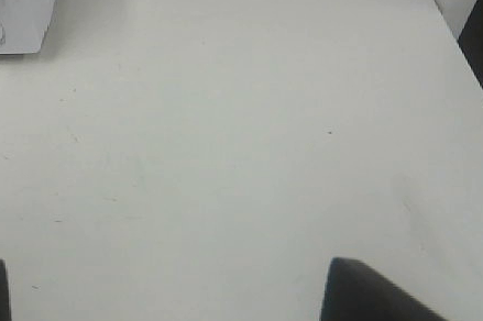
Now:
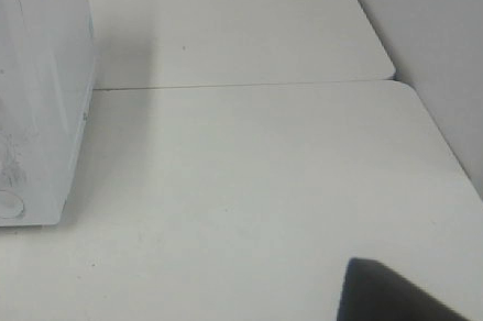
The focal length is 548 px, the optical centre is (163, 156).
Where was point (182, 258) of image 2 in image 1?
[160, 84]
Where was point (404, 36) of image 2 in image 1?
out of view
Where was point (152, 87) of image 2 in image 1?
out of view
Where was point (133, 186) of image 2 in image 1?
[113, 23]
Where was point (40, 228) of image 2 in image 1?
[21, 59]
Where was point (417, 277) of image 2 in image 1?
[382, 96]
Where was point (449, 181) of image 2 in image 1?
[422, 15]
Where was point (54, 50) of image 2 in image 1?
out of view
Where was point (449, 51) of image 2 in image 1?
out of view
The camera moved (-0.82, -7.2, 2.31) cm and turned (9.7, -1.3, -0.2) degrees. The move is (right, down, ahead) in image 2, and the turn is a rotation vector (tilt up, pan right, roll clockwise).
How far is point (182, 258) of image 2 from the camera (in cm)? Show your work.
Match in image 1: (160, 84)
Lens distortion: small
Corrected for the turn = (160, 84) rotated by (-9.7, 1.3, 0.2) degrees = (173, 177)
Parallax in y = 177 - 258 = -81 px
Pixels from centre = 177 - 156 = 21 px
Depth = (focal length * move down - pixels from centre * move ahead) / parallax = (548 * (-7.2) - 21 * 2.31) / (-81) = (-3945.6 - 48.51) / (-81) = -3994.11 / (-81) = 49.3 cm
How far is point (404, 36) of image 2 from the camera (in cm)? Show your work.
Match in image 1: out of view, so can't triangulate
Depth by eye ~ 69.8 cm
